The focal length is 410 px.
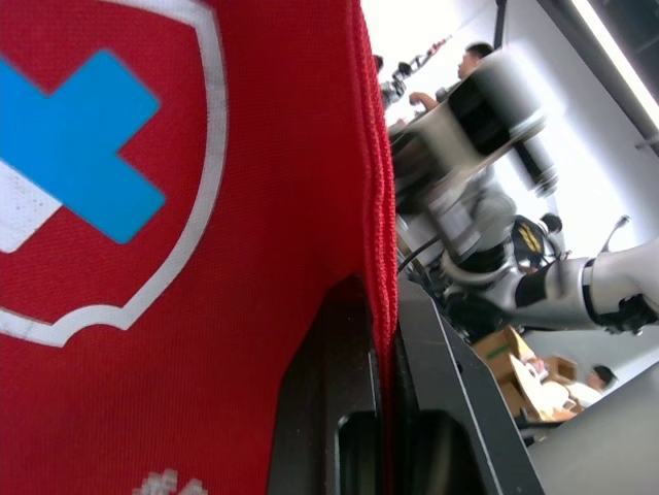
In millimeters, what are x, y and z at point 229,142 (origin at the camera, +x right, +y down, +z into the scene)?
(-26, -27, 103)

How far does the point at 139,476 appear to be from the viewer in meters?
0.11

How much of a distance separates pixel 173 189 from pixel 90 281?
0.111 ft

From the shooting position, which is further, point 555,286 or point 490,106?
point 555,286

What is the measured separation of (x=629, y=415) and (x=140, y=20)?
1.055 feet

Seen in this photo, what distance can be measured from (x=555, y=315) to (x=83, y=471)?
14.05 inches

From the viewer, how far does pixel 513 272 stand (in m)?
0.38

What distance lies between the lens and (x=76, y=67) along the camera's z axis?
0.10 metres

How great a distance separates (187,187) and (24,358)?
64 mm

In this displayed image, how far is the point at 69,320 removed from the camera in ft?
0.35

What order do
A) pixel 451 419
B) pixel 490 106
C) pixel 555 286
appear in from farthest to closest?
1. pixel 555 286
2. pixel 490 106
3. pixel 451 419

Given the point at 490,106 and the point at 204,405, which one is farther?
the point at 490,106

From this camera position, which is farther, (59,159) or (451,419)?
(59,159)

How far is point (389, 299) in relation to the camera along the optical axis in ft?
0.23

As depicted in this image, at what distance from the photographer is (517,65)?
19.4cm

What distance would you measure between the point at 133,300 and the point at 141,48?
0.06 m

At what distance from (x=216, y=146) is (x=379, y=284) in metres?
0.06

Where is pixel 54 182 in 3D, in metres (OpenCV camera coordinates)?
(-0.069, -0.016, 0.099)

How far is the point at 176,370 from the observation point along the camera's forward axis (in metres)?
0.11

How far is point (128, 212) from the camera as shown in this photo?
0.344 ft

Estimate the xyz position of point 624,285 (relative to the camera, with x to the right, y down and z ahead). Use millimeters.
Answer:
(227, 29, 312)

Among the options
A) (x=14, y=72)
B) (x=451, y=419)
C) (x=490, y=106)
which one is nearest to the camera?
(x=451, y=419)

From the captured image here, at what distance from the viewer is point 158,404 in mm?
111
